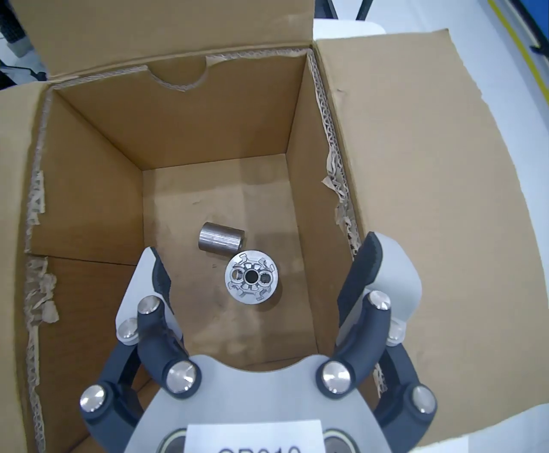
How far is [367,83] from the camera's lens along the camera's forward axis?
5.83 inches

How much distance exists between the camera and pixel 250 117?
0.23 metres

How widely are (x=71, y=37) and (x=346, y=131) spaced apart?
0.21 m

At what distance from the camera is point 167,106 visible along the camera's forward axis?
0.20 meters

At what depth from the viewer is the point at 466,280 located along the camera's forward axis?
11.9 centimetres

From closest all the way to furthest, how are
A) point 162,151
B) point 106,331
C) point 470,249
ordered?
1. point 470,249
2. point 106,331
3. point 162,151

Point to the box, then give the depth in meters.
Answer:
(223, 120), 0.227 meters

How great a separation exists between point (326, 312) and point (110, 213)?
255 millimetres

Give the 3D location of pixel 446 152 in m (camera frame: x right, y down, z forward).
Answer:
(0.123, -0.053, 0.136)

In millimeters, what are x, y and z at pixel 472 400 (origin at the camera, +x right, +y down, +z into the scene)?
(118, 99, 107)

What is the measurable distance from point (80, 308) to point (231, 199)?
195mm

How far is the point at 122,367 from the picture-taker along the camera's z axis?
7.0cm

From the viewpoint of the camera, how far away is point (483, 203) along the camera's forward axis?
12.8 cm

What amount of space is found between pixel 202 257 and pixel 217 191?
9.3cm

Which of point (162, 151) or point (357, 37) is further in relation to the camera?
point (162, 151)

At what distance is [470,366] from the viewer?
0.11 meters

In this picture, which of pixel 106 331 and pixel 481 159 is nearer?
pixel 481 159

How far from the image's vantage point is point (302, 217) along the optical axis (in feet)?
0.83
